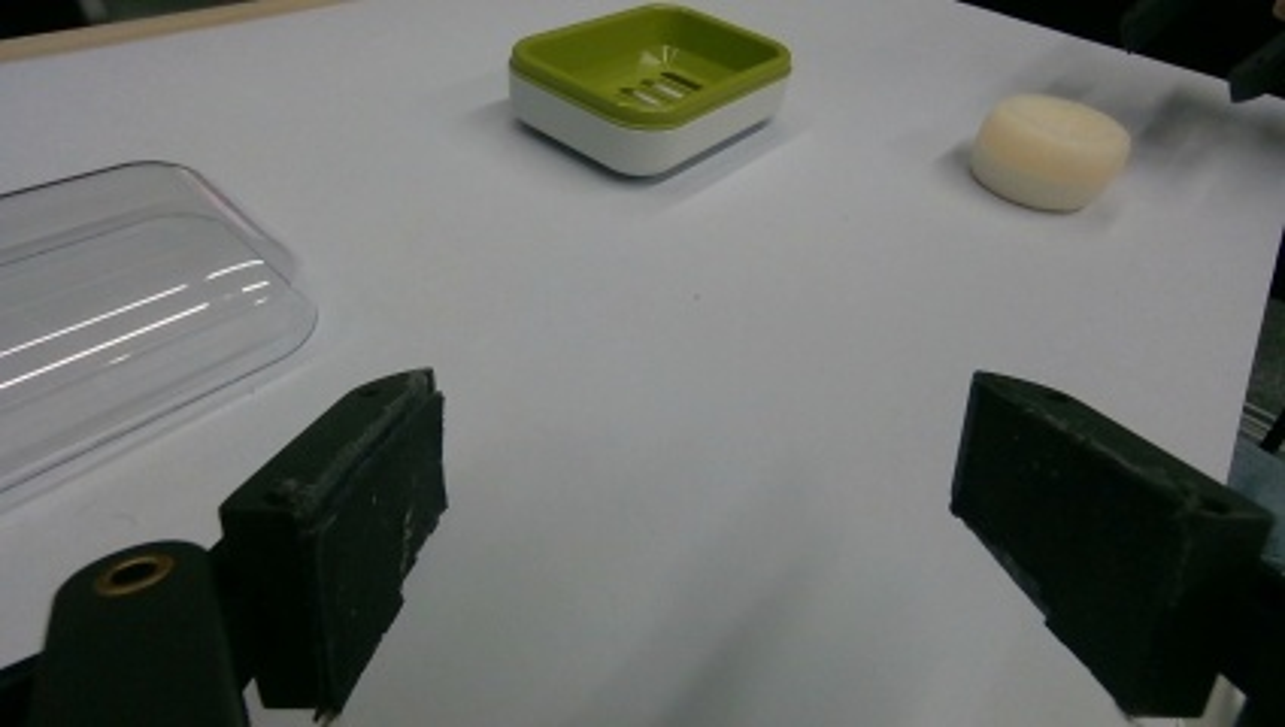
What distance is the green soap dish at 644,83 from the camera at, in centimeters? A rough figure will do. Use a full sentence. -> From where the picture was taken, the green soap dish at 644,83 is about 35 cm away.
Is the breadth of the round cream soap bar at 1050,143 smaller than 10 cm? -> yep
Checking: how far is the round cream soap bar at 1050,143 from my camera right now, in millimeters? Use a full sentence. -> From where the picture was taken, the round cream soap bar at 1050,143 is about 307 mm away.
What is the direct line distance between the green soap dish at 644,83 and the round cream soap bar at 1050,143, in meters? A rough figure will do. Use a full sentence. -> The actual distance between the green soap dish at 644,83 and the round cream soap bar at 1050,143 is close to 0.20 m.
